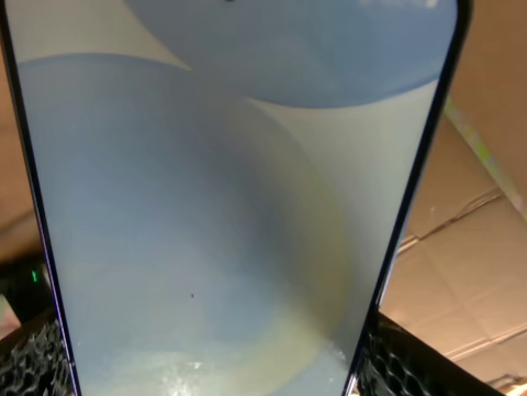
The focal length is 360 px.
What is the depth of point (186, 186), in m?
0.070
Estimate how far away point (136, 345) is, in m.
0.084
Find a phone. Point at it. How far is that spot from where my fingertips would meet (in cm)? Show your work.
Where the fingertips would meet: pixel (216, 325), depth ≈ 9.5 cm
Phone: pixel (226, 117), depth ≈ 6.4 cm
Ahead = object depth − fingertip depth = 6.4 − 9.5 = -3.1 cm
Right of the fingertips ≈ 0.2 cm
Down from the fingertips ≈ -4.8 cm
Total distance = √(ahead² + right² + down²) = √((-3.1)² + 0.2² + (-4.8)²) = 5.7 cm
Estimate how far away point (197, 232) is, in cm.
7.4
